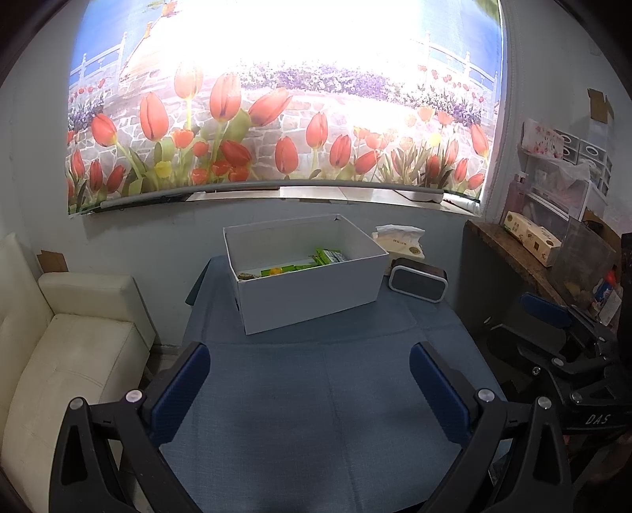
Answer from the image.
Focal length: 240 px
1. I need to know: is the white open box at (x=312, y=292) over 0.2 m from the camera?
yes
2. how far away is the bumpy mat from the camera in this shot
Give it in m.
not visible
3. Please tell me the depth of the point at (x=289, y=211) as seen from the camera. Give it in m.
0.676
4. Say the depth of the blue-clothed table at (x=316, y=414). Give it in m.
0.302
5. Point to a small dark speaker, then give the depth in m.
(x=419, y=279), 0.507 m
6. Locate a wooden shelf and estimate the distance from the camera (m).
(x=514, y=253), 0.552 m
